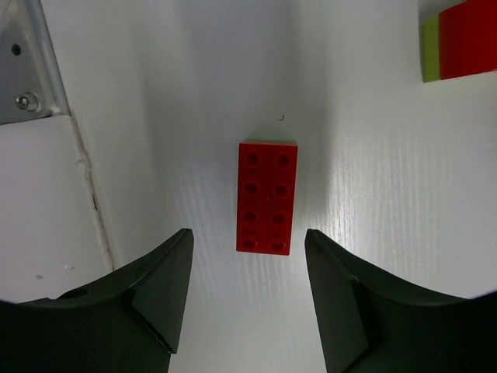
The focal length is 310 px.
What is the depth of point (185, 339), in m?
0.234
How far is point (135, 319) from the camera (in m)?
0.076
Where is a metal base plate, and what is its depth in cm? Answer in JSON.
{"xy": [23, 62], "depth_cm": 18.2}
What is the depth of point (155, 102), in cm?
19.0
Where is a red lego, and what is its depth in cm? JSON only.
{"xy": [267, 197], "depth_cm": 16.9}
